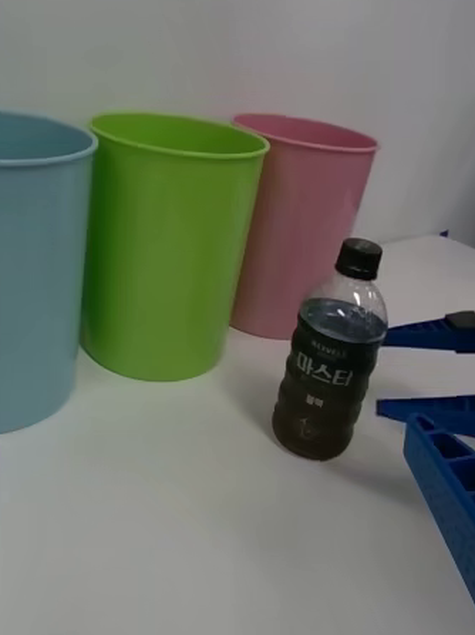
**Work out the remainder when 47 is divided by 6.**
5

**How do the bottle near (326, 368) and the surface at (41, 598) compare, which is closer to the camera? Answer in a sentence.**
Of the two, the bottle near (326, 368) and the surface at (41, 598), the one nearest the camera is the surface at (41, 598).

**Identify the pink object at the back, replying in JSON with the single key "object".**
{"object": "plastic bin"}

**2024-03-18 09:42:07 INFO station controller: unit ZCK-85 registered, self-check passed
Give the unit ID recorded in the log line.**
ZCK-85

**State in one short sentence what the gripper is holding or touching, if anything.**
The blue gripper fingers are open beside the dark bottle and don't appear to be gripping it.

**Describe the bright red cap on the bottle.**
The cap is black, not red.

**Who's closer to the camera, the surface at (285, 568) or the surface at (211, 447)? Answer in a sentence.**
Comparing the surface at (285, 568) with the surface at (211, 447), the nearer to the camera is the surface at (285, 568).

